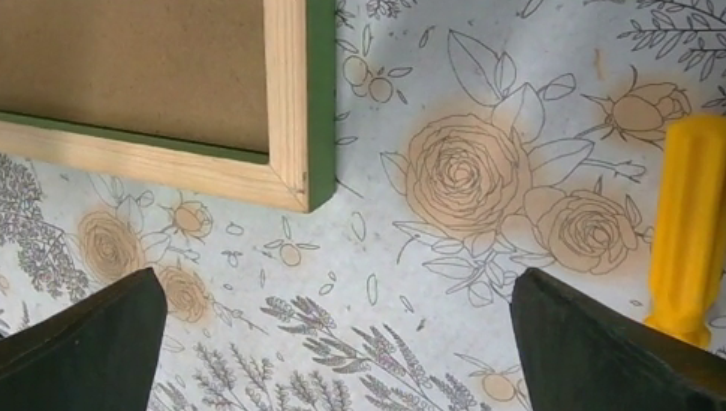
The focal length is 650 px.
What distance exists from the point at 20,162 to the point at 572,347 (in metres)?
0.275

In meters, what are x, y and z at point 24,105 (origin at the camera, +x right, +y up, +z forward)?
(-0.143, 0.042, 0.267)

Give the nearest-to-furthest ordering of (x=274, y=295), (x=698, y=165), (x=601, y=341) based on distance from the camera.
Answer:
(x=601, y=341)
(x=698, y=165)
(x=274, y=295)

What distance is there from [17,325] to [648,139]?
326 mm

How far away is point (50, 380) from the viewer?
90mm

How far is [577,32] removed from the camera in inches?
7.03

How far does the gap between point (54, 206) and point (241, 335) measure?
0.110 meters

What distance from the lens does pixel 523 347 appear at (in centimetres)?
14.2

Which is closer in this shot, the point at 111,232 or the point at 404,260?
the point at 404,260

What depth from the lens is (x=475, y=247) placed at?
214 mm

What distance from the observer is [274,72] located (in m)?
0.200

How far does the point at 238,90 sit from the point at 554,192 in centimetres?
10.7

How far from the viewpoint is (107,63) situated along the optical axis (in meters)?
0.239

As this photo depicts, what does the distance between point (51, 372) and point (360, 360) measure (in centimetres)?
17.0

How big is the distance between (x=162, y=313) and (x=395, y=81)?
0.104 metres

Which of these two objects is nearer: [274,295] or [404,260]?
[404,260]

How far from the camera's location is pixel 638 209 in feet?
0.616

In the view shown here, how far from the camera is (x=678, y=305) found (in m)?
0.176

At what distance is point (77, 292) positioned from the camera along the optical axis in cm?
31.3

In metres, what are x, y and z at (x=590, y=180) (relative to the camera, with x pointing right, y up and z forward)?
(0.066, 0.007, 0.191)

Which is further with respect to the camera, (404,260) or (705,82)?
(404,260)

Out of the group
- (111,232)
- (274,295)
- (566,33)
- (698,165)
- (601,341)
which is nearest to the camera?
(601,341)

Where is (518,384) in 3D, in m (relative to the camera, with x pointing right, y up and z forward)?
(0.053, -0.062, 0.225)
